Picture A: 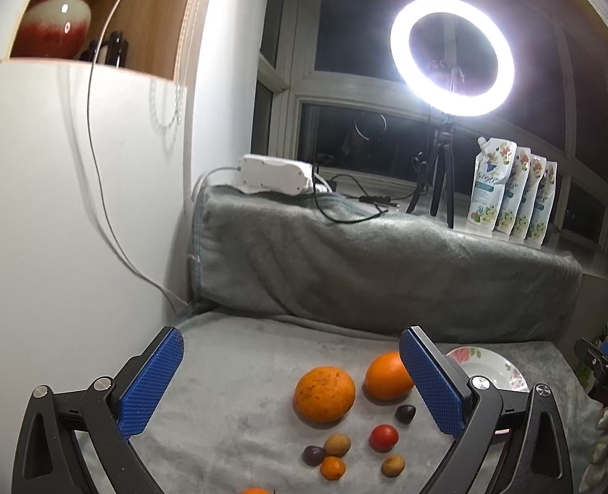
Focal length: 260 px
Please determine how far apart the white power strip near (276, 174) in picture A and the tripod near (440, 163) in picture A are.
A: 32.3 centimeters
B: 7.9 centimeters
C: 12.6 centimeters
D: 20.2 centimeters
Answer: A: 32.3 centimeters
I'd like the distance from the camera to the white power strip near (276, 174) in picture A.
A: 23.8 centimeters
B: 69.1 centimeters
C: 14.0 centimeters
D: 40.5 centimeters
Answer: D: 40.5 centimeters
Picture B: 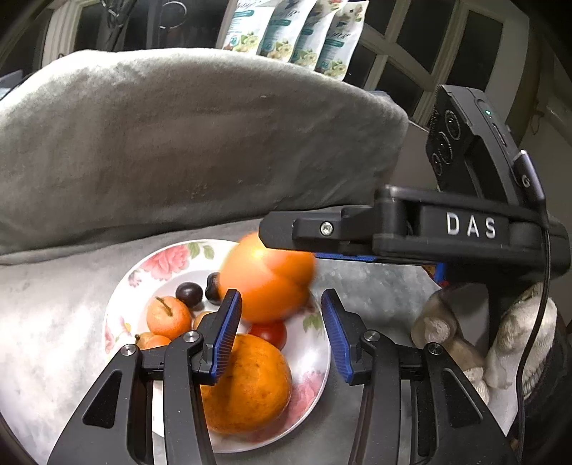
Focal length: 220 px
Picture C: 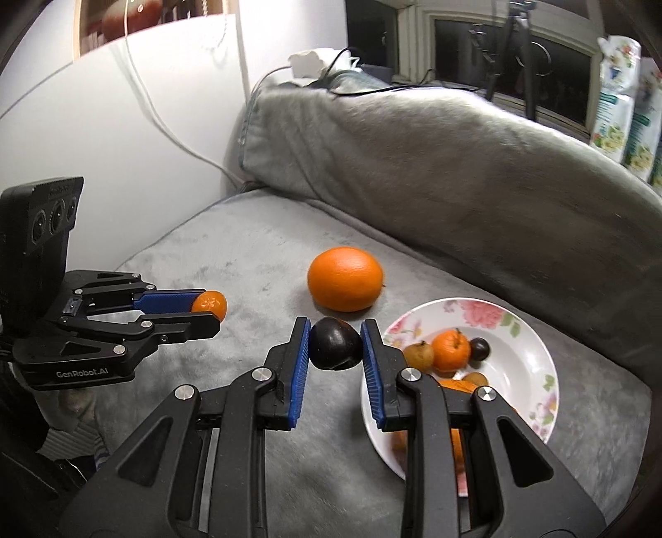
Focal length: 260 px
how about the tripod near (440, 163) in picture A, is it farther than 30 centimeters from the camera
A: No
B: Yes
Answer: B: Yes
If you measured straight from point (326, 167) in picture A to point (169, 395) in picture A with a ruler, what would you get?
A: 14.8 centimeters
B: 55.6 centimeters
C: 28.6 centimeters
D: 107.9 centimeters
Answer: D: 107.9 centimeters
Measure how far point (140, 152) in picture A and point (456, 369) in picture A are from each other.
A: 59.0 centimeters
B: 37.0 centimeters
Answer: B: 37.0 centimeters
